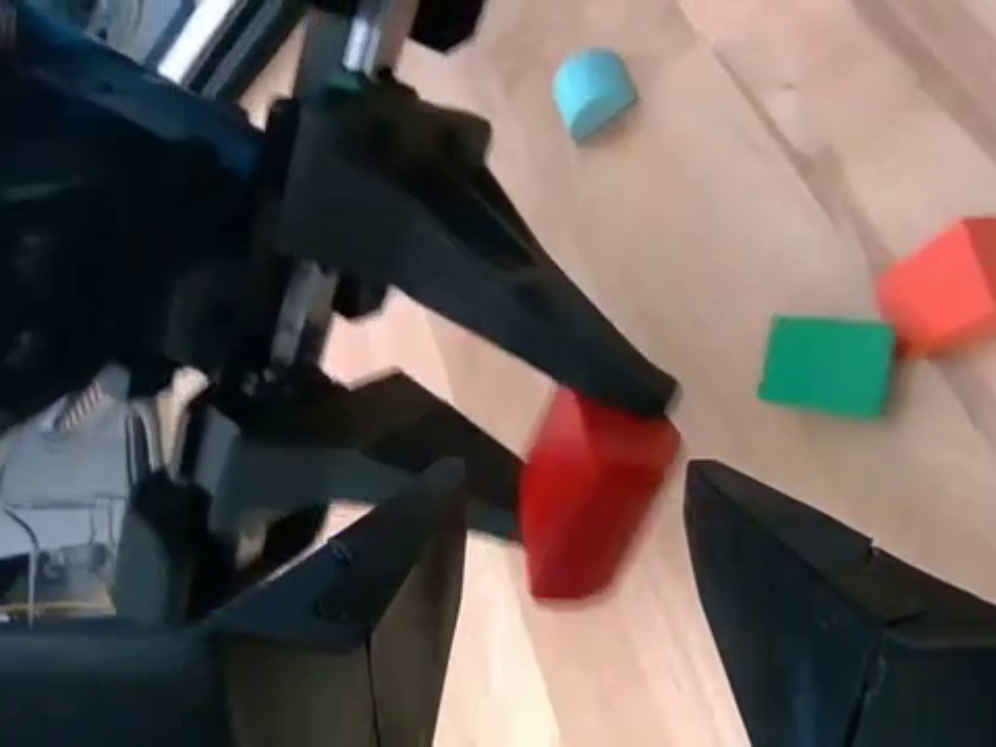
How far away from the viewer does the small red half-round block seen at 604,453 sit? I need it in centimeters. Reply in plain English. Around 11.1 cm.
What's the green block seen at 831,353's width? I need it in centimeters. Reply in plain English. roughly 3.7 cm
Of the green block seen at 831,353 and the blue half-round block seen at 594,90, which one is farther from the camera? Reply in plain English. It would be the blue half-round block.
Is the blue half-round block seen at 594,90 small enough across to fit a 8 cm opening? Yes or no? yes
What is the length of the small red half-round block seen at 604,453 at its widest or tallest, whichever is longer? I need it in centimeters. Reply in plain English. I'd guess 3.5 cm.
